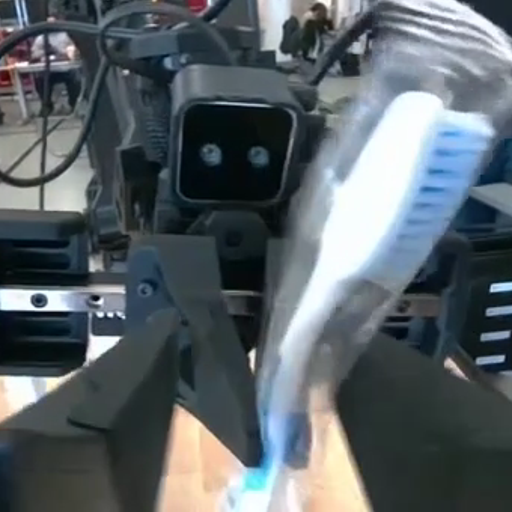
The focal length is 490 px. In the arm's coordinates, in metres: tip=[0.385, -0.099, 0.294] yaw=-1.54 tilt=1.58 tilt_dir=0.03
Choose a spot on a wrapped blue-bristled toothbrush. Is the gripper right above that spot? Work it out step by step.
Wrapped blue-bristled toothbrush: pixel (369, 228)
Going straight down, the gripper lands at: (252, 436)
Offset right in the picture ~ 0.015 m
Offset up in the picture ~ -0.024 m, ignoring height (the point only appears above the landing spot because of the viewpoint)
Picture right, in the arm's axes = (cos(yaw), sin(yaw)) = (cos(-1.54), sin(-1.54)) = (0.031, -1.000)
Picture up, in the arm's axes = (-sin(yaw), cos(yaw)) = (1.000, 0.031)
Move = offset right * picture right + offset up * picture up = 0.015 * (0.031, -1.000) + (-0.024) * (1.000, 0.031) = (-0.024, -0.016) m
Target = tip + move = (0.385, -0.099) + (-0.024, -0.016) = (0.361, -0.115) m
Distance to move = sqrt((-0.024)**2 + (-0.016)**2) = 0.029 m
Lined up (within 0.02 m)? 0.029 >= 0.02, so no
